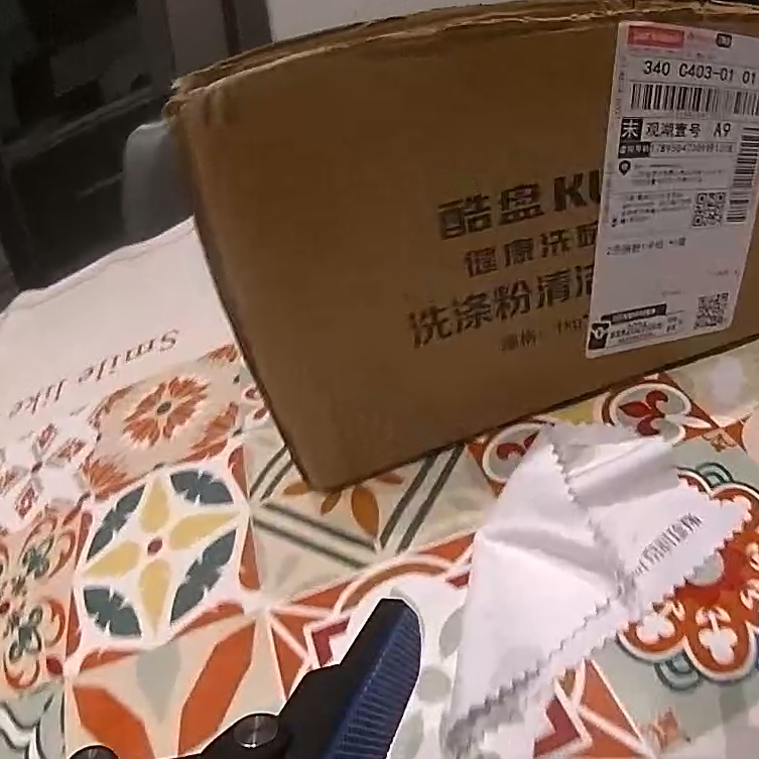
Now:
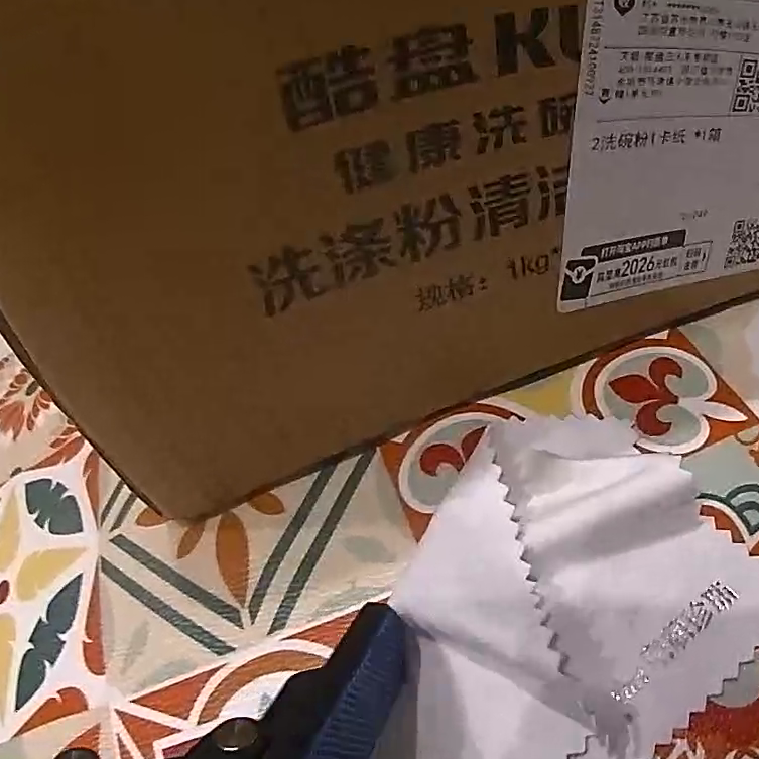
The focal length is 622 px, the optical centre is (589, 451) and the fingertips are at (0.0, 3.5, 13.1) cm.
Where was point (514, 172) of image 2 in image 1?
[562, 269]
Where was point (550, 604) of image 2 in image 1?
[586, 525]
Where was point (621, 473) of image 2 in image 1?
[629, 448]
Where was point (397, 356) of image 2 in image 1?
[487, 380]
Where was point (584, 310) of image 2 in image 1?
[602, 357]
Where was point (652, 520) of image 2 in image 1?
[648, 478]
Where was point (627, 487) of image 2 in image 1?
[633, 455]
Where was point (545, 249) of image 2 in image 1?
[579, 315]
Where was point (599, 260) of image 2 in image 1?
[611, 323]
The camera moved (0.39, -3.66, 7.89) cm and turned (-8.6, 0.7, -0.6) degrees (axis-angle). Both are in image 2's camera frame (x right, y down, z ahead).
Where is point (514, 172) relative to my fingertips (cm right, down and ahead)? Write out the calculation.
Match in image 1: (562, 269)
Lens distortion: too large to triangulate
Depth by eye ≈ 11.2 cm
Right of the camera ≈ -1.5 cm
Down from the camera ≈ -5.4 cm
From the fingertips = (right, down, depth) - fingertips = (-1.5, -5.4, 11.2) - (0.0, 3.5, 13.1) = (-1.5, -8.9, -1.9) cm
Would the fingertips close on that exact spot? no
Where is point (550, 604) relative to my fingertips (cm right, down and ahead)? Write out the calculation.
Match in image 1: (586, 525)
Lens distortion: small
Without the rotation = (586, 525) rotated by (8.6, -0.7, 0.6) degrees = (578, 431)
Shift in y = 431 - 604 = -173 px
Pixels from centre = 431 - 451 = -20 px
Depth = (focal length × move down - pixels from centre × move ahead) / shift = (622 × (-3.66) - (-20) × 7.89) / (-173) = (-2276.52 - (-157.8)) / (-173) = -2118.72 / (-173) = 12.2 cm
Right of the camera = (x - centre x) × depth / focal length = (550 - 589) × 12.2 / 622 = -0.8 cm
Down from the camera = (y - centre y) × depth / focal length = (604 - 451) × 12.2 / 622 = 3.0 cm
From the fingertips = (right, down, depth) - fingertips = (-0.8, 3.0, 12.2) - (0.0, 3.5, 13.1) = (-0.8, -0.5, -0.9) cm
Would the fingertips close on that exact spot? yes
